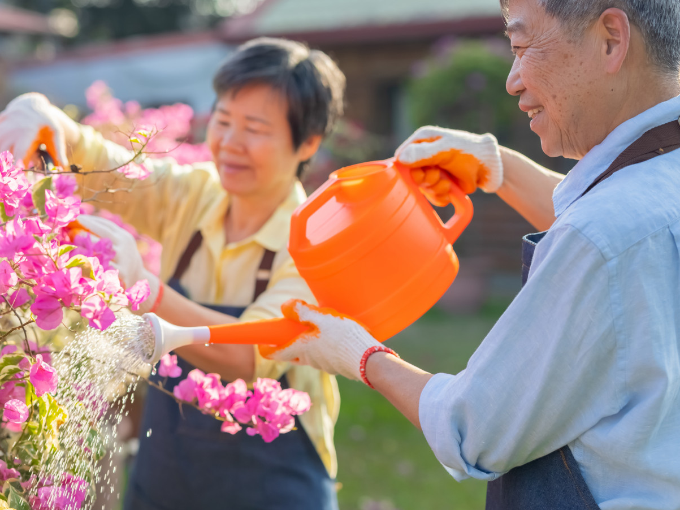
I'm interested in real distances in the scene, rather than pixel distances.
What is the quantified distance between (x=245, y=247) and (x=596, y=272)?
1.07 meters

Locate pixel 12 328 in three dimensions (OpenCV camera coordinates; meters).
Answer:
(-0.51, 0.11, 1.30)

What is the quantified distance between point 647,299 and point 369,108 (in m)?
9.20

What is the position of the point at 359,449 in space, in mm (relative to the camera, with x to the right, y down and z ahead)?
(105, 1080, 4876)

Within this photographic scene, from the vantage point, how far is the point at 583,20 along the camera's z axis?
1206mm

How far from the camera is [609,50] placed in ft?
4.02

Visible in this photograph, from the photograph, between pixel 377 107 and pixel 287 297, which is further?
pixel 377 107

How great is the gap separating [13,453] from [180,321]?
0.56 meters

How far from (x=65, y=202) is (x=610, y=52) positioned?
0.81m

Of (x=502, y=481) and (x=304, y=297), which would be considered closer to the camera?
(x=502, y=481)

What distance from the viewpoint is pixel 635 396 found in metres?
1.17

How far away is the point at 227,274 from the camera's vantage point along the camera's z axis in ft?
6.80

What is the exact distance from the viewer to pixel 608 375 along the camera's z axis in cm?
117

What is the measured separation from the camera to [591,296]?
3.71ft

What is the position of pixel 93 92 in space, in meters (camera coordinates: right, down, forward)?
(-0.99, -0.65, 3.38)

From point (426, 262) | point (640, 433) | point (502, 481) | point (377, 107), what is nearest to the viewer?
point (640, 433)

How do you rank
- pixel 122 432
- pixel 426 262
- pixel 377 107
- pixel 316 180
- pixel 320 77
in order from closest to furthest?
pixel 426 262 → pixel 320 77 → pixel 122 432 → pixel 316 180 → pixel 377 107

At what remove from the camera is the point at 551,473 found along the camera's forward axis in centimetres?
128

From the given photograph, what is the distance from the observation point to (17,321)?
151 centimetres

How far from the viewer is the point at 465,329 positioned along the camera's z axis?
24.5ft

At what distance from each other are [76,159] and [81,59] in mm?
12662

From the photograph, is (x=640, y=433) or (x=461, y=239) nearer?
(x=640, y=433)

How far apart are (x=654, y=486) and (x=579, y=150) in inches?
19.2
